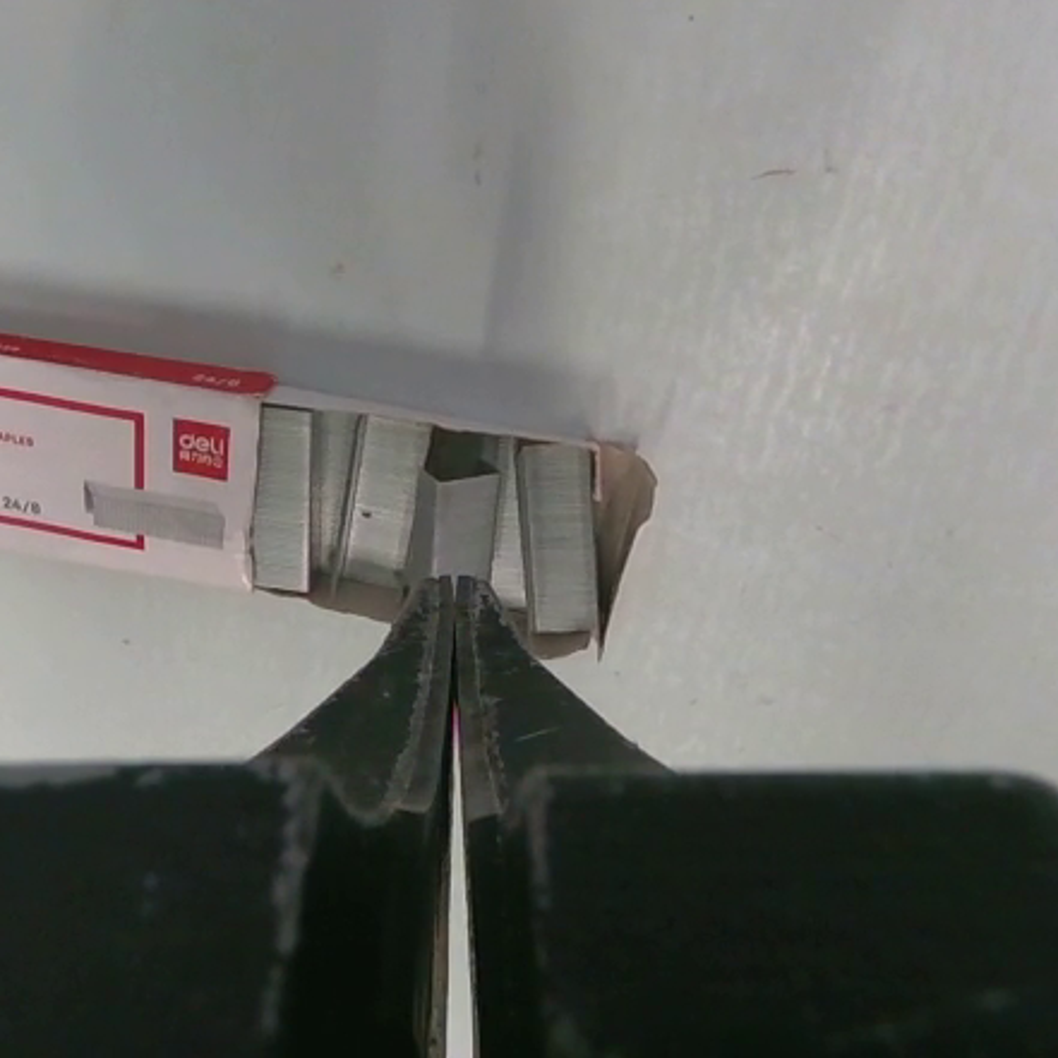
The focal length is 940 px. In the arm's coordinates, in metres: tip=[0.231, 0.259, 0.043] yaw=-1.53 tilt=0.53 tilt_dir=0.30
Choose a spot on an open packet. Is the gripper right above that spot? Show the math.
Open packet: pixel (77, 464)
Spot straight below the gripper: (472, 545)
Offset right in the image ~ -0.069 m
Offset up in the image ~ 0.015 m
Image right, in the arm's axes = (cos(yaw), sin(yaw)) = (cos(-1.53), sin(-1.53)) = (0.041, -0.999)
Image up, in the arm's axes = (-sin(yaw), cos(yaw)) = (0.999, 0.041)
Move = offset right * image right + offset up * image up = -0.069 * (0.041, -0.999) + 0.015 * (0.999, 0.041) = (0.012, 0.070) m
Target = tip + move = (0.231, 0.259) + (0.012, 0.070) = (0.243, 0.329) m
Distance to move = sqrt(0.012**2 + 0.070**2) = 0.071 m
Lined up (within 0.02 m)? 0.071 >= 0.02, so no
